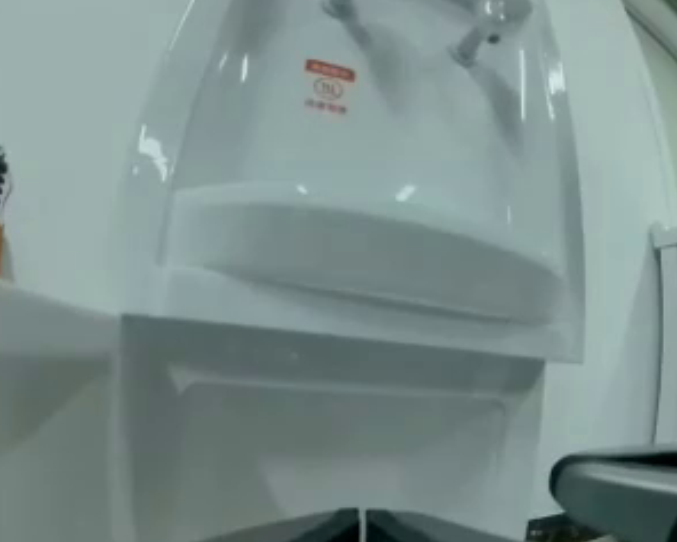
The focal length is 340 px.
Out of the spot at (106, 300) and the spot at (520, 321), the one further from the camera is the spot at (520, 321).
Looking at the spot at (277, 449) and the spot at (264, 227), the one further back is the spot at (277, 449).
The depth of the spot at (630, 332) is 26.0 in.
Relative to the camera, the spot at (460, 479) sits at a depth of 8.4 in.
